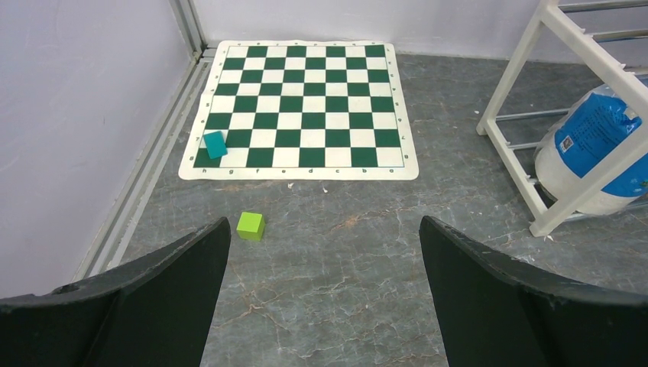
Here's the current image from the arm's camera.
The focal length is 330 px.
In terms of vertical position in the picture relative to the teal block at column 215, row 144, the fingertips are further down.
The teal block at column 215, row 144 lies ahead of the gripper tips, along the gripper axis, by 26 centimeters.
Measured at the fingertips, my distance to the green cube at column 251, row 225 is 25 centimeters.
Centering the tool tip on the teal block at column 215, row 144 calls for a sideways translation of 16 centimeters to the left.
